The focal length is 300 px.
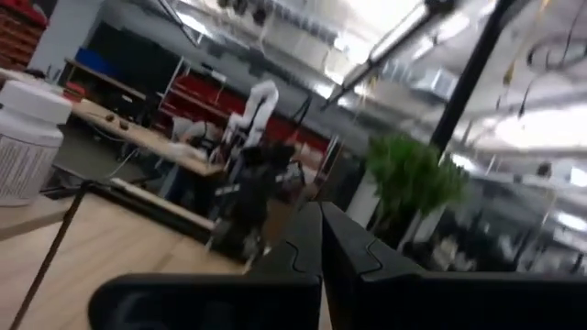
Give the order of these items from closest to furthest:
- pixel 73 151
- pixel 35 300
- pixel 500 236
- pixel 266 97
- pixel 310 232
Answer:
pixel 310 232, pixel 35 300, pixel 266 97, pixel 73 151, pixel 500 236

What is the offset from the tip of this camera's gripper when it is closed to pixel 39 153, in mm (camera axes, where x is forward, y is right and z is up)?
(127, -216, 30)

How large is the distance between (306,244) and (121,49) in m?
5.258

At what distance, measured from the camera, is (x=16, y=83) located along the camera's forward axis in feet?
0.746

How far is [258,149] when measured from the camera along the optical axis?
617mm

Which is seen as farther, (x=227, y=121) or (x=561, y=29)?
(x=227, y=121)

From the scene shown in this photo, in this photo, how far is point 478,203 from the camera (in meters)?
4.718

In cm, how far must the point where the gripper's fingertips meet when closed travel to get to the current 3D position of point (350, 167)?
463.8

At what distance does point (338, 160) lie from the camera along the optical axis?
15.318ft

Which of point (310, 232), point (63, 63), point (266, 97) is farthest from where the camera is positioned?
point (63, 63)

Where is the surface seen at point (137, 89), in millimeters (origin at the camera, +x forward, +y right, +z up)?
(4304, -2310, 1143)

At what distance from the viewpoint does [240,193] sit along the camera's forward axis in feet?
1.911

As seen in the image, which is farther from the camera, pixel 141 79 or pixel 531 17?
pixel 141 79

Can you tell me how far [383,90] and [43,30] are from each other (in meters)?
4.668

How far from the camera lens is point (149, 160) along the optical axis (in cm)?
340.1

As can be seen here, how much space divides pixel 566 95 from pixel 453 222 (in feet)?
8.233

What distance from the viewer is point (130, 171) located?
3603 mm

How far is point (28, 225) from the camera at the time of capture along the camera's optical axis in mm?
234

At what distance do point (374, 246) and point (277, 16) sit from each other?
4727mm

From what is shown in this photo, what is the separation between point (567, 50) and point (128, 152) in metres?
4.963

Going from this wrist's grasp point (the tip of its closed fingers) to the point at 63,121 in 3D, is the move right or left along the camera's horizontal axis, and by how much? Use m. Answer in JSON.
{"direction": "left", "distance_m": 0.207}

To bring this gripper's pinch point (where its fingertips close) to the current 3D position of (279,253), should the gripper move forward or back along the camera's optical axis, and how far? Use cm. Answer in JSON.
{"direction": "back", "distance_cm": 4.2}

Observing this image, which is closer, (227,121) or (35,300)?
(35,300)

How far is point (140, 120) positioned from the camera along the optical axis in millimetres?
2802

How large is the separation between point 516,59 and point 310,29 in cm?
248.4

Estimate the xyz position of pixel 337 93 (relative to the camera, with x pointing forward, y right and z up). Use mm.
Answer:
(4445, 636, 1103)

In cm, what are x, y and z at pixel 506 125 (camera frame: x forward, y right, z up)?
(368.8, 264.9, 53.4)
